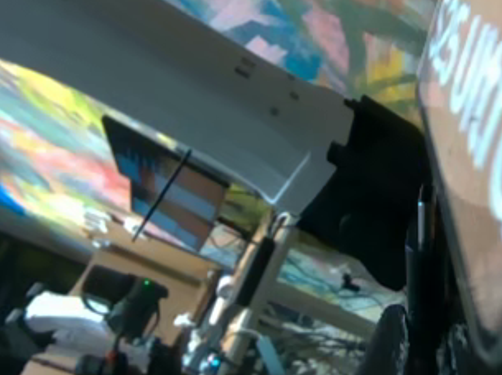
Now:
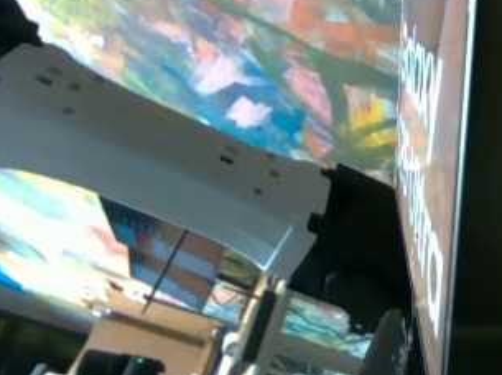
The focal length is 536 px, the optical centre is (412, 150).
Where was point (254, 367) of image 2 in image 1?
[247, 311]
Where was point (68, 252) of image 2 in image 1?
[71, 181]
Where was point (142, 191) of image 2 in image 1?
[143, 101]
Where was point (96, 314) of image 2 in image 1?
[95, 245]
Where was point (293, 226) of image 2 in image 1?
[311, 154]
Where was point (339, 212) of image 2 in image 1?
[362, 148]
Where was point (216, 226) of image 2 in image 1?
[224, 150]
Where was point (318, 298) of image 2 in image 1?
[325, 243]
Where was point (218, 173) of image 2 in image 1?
[231, 86]
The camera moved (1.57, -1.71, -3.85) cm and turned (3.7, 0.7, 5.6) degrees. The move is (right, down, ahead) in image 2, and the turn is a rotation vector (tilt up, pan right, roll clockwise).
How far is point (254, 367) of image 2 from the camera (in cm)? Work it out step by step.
Same point in image 1: (247, 311)
Lens distortion: small
Corrected for the turn = (247, 311) rotated by (-3.7, -0.7, -5.6) degrees = (255, 366)
Shift in x = 255 − 254 = 1 px, too small to triangulate
Depth ≈ 138.5 cm
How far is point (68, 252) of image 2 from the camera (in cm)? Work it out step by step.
Same point in image 1: (71, 181)
Lens distortion: small
Corrected for the turn = (71, 181) rotated by (-3.7, -0.7, -5.6) degrees = (65, 250)
Shift in x = 65 − 68 = -3 px, too small to triangulate
Depth ≈ 280.8 cm
